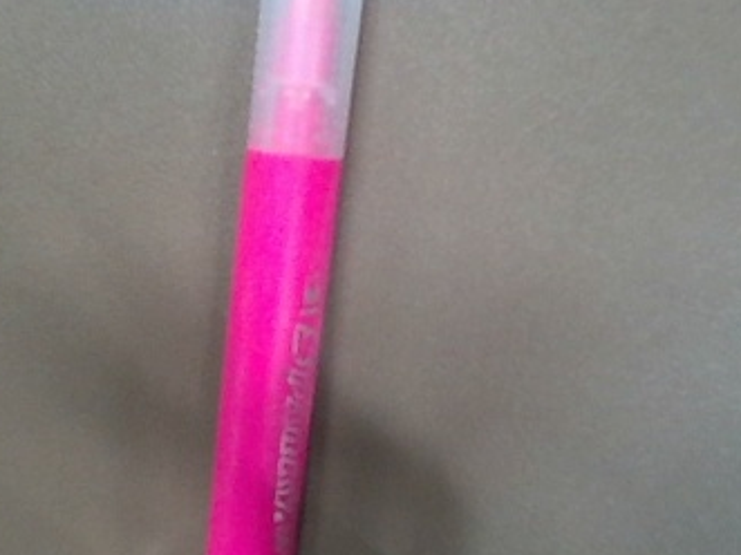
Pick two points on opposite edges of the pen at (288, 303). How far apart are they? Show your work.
Actual size ≈ 1.5 cm
Edge pixels: (232, 298), (328, 308)
Apparent size = √((328 - 232)² + (308 - 298)²) = 97 px
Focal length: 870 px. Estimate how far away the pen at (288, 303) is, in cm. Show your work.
Depth = focal length × actual size / apparent size = 870 × 1.5 / 97 = 13.5 cm
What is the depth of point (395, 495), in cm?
15.5
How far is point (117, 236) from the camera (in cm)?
14.7
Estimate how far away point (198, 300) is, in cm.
14.9
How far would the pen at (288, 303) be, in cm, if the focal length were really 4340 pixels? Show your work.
Depth = focal length × actual size / apparent size = 4340 × 1.5 / 97 = 67.1 cm
